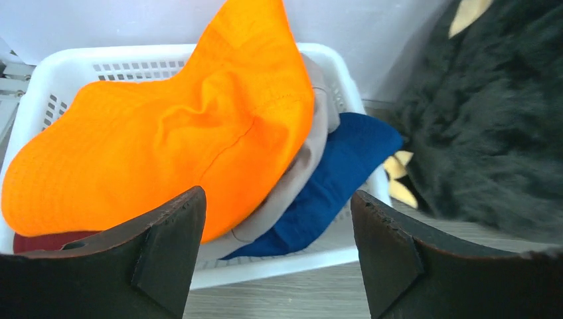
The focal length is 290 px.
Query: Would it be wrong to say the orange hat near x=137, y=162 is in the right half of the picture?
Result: yes
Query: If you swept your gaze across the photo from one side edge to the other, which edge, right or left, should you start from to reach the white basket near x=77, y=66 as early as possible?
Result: left
